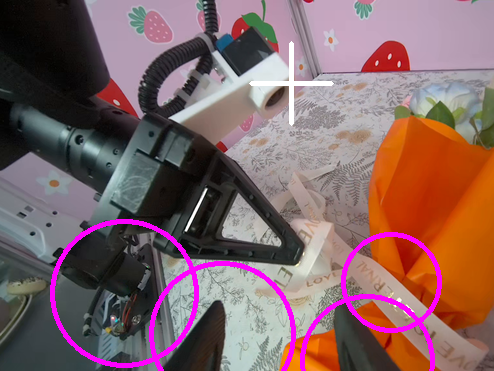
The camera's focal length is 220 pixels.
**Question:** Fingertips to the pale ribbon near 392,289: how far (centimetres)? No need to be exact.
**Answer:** 12 centimeters

